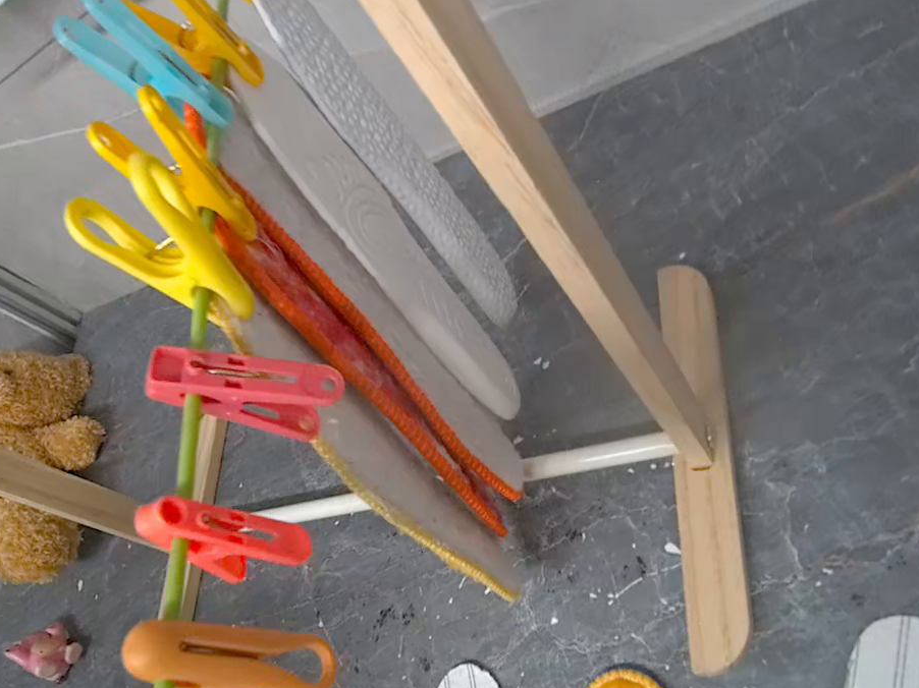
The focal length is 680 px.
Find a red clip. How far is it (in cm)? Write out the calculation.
Location: (233, 538)
Endpoints: (135, 523), (305, 563)
Apparent size = sqrt((305 - 135)**2 + (563 - 523)**2) = 175 px
True size ~ 4.7 cm
Depth = focal length * true size / apparent size = 680 * 4.7 / 175 = 18.3 cm
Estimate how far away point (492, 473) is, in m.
0.356
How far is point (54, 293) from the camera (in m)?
0.844
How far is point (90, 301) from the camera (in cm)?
85.1
